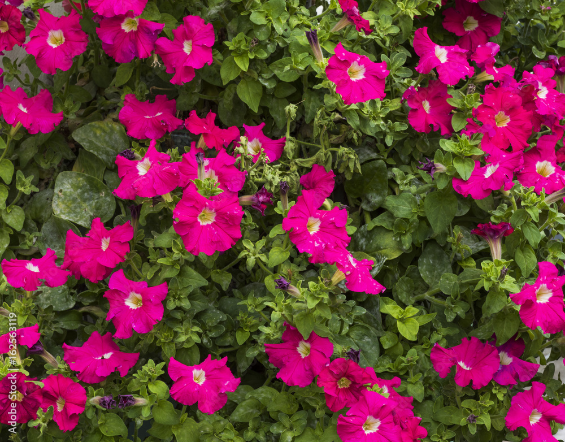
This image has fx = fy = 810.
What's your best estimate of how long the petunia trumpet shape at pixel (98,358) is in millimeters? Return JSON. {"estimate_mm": 62}
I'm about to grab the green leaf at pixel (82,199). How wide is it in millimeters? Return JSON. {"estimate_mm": 46}
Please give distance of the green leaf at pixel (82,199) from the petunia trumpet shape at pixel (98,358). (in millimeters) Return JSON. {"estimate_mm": 160}
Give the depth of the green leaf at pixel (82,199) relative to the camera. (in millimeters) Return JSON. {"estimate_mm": 749}
